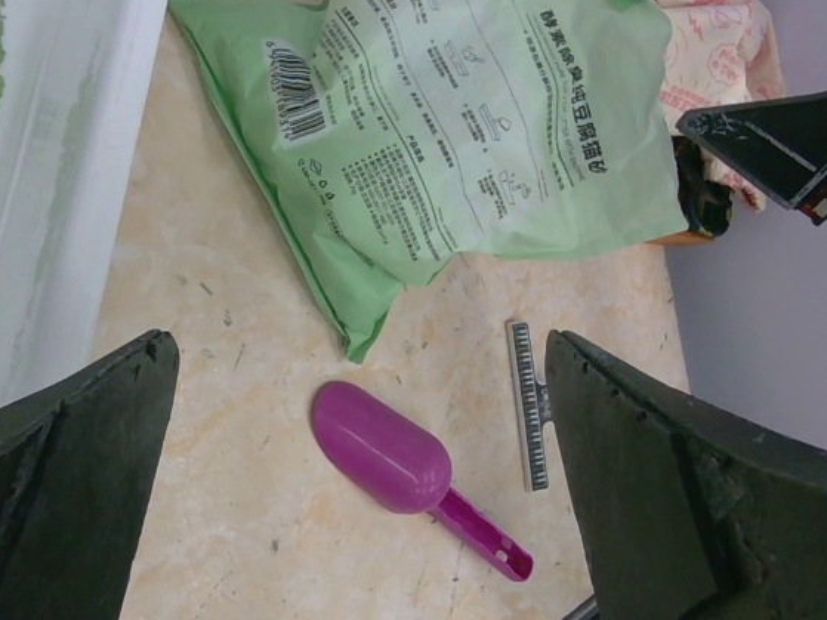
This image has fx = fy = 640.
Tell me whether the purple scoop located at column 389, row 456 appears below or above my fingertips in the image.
The purple scoop located at column 389, row 456 appears below the fingertips in the image.
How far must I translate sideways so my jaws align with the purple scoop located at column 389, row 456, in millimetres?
It's 20 mm to the right.
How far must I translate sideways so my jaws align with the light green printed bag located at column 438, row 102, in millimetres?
It's 48 mm to the right.
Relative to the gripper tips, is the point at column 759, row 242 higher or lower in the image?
The point at column 759, row 242 is higher in the image.
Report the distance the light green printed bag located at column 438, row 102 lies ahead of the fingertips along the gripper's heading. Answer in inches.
Approximately 9.8 in.
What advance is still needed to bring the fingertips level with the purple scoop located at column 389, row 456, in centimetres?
9.6 cm forward.
